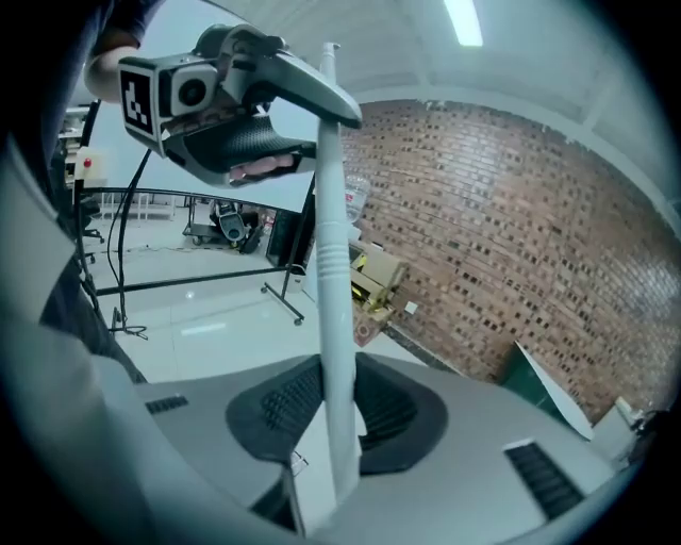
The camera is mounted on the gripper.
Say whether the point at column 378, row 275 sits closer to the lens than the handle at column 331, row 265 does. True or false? false
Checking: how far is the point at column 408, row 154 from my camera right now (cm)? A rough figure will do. Somewhere near 130 cm.
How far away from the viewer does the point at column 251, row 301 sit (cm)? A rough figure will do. The camera is 128 cm from the point at column 251, row 301.
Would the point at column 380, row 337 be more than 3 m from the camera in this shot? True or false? false
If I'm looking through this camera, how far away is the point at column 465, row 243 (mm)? 1078 mm.
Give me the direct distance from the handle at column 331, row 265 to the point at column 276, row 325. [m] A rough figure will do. I'd say 1.24 m.
